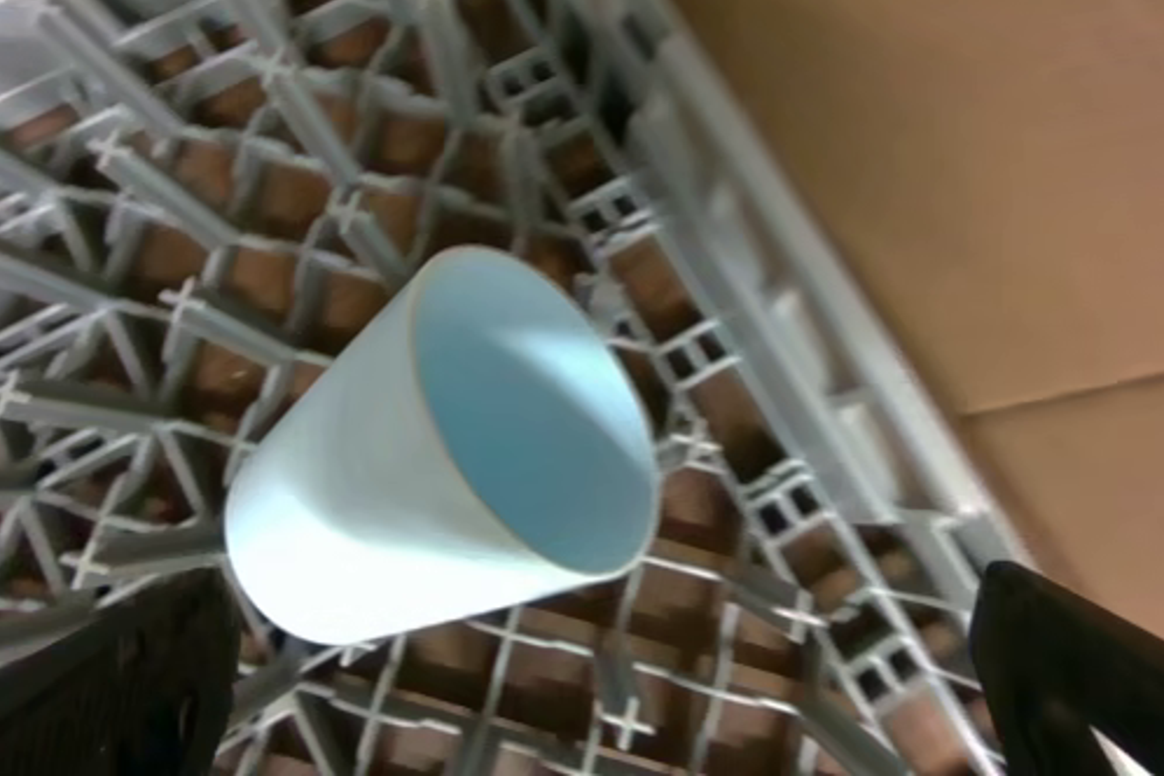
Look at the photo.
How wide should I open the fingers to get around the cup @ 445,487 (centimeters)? approx. 6.5 centimeters
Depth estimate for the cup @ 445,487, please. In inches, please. approx. 5.2 inches
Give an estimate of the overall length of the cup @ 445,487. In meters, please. approx. 0.098 meters
